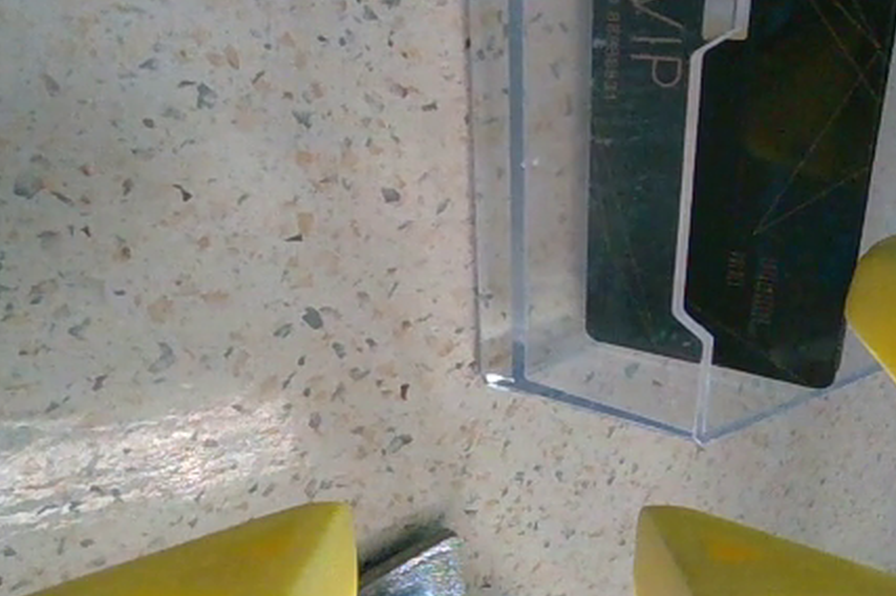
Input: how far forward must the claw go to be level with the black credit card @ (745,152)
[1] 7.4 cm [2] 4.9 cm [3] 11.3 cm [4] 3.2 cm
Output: 1
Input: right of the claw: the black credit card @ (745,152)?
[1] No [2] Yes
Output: 2
